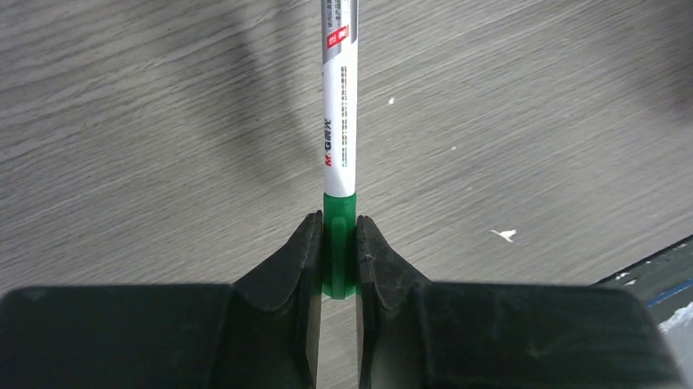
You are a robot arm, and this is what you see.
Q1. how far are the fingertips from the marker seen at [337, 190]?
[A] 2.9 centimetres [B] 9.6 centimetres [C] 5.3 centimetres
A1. A

